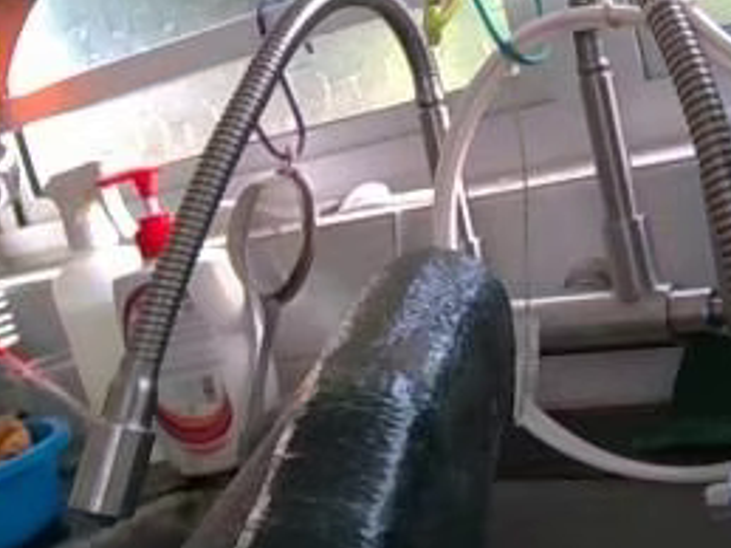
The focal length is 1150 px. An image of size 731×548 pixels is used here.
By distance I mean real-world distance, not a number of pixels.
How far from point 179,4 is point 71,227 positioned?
7.41 inches

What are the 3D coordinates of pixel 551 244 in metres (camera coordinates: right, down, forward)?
(0.096, -0.015, 0.575)

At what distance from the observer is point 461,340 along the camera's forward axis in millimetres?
82

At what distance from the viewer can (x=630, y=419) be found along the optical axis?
0.539m

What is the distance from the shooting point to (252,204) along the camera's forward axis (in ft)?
2.340

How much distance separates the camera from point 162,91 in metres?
0.807

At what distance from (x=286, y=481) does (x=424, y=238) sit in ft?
1.777

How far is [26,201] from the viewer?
0.922m

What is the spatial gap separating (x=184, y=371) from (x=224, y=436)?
46 millimetres

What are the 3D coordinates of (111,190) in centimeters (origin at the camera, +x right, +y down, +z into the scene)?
(-16.2, -5.4, 76.5)

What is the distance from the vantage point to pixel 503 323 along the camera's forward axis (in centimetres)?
9.5

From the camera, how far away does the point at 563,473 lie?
21.47 inches

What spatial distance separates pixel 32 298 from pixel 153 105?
0.162 metres

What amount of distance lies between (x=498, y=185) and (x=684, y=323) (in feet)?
0.447

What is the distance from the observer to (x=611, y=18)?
0.484 metres

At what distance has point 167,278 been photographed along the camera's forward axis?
0.447m

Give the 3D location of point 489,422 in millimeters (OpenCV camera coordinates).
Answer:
(9, 11, 86)
